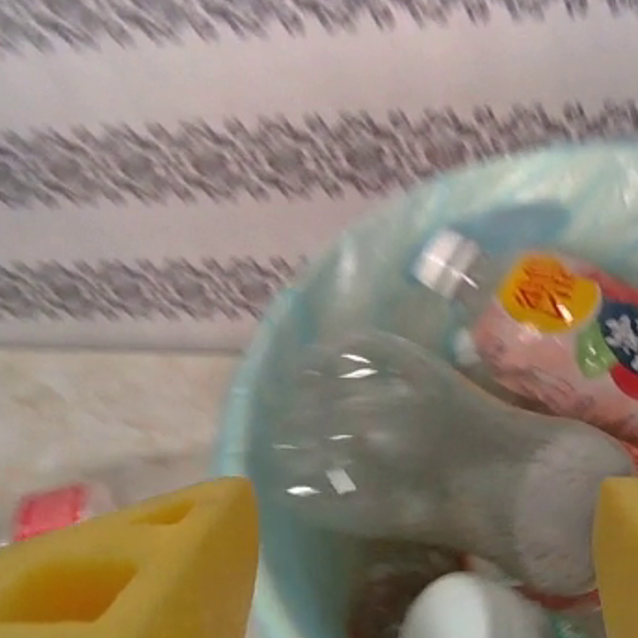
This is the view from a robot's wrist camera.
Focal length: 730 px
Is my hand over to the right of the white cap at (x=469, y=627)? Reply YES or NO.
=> NO
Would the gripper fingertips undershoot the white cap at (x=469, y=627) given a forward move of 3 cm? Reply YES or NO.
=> YES
